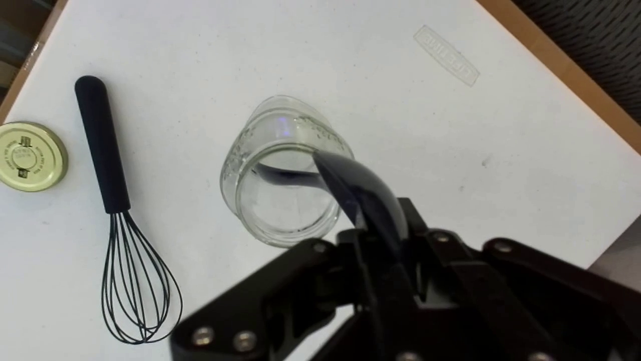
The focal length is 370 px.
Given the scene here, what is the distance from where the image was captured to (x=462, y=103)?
1.238 ft

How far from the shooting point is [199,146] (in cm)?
36.0

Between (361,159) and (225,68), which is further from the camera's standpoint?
(361,159)

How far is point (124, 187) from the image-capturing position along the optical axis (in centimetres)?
34.9

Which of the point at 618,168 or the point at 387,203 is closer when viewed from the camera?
the point at 387,203

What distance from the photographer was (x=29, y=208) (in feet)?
1.190

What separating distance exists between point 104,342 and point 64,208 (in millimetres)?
163

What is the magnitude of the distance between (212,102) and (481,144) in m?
0.281

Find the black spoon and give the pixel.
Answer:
(368,182)

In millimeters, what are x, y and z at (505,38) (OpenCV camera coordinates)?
(183, -141, 363)

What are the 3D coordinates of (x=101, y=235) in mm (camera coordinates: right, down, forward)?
(-224, 55, 377)

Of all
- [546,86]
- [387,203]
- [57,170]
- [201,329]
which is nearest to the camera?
[201,329]

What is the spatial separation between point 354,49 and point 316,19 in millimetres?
45

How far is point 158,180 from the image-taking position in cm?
36.6

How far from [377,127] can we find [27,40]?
1.209 feet

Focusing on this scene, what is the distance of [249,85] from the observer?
34.8 cm

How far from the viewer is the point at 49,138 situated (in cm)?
33.7

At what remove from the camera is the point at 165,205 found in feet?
1.228
